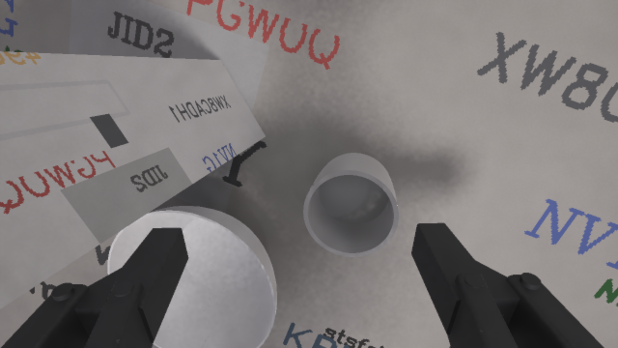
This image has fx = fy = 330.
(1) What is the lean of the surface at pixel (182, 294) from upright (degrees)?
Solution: 35
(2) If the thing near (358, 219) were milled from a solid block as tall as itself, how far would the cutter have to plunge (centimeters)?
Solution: 3
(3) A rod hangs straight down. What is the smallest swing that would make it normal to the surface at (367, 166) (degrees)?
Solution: 89
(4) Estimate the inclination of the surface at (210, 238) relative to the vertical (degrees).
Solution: 90
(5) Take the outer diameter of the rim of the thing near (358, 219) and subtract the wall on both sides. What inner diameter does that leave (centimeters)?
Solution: 4
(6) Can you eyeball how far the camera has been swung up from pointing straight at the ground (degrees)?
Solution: 21
